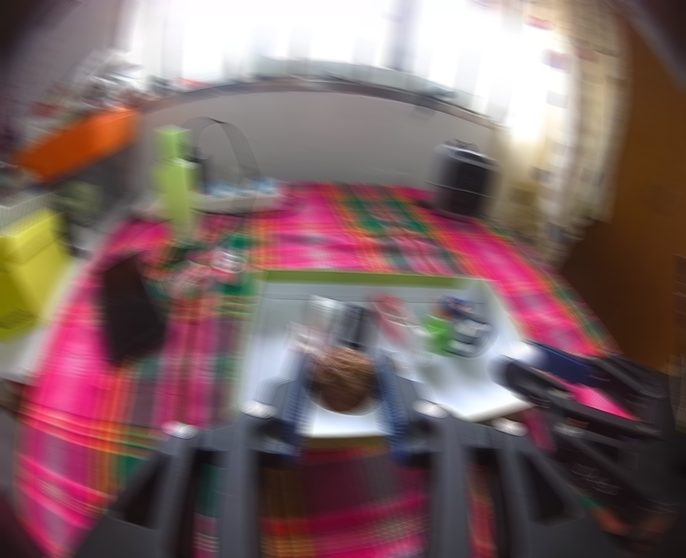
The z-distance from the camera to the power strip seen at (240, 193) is 378 millimeters.
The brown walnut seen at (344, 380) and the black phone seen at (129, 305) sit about 240 millimeters from each other.
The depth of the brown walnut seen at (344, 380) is 103 millimeters.
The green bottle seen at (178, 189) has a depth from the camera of 255 millimeters.
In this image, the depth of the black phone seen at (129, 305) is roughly 203 millimeters.
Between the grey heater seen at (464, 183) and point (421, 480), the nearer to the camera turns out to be point (421, 480).
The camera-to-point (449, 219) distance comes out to 457 millimeters.
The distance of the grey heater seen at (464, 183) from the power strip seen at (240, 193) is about 376 millimeters.
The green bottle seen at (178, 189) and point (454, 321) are 338 millimeters apart.
